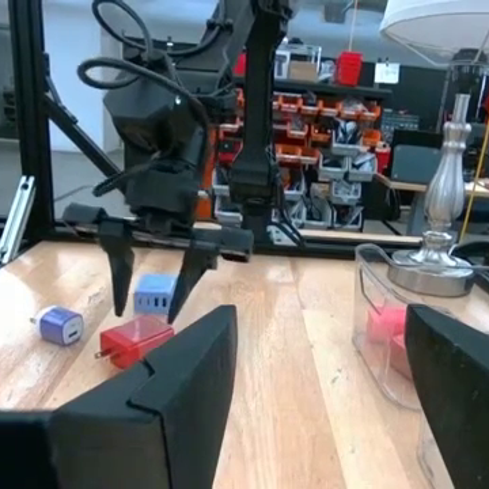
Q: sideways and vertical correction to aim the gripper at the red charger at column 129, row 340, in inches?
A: left 5.9; down 6.6
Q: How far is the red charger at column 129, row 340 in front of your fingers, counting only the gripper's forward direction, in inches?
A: 10.0
